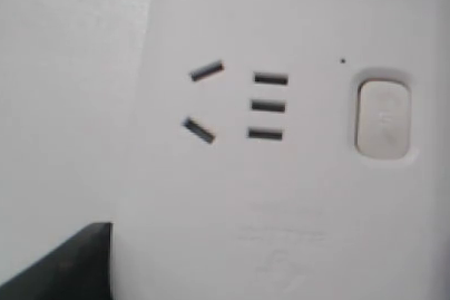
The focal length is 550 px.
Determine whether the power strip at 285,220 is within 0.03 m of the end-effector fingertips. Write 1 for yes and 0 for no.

1

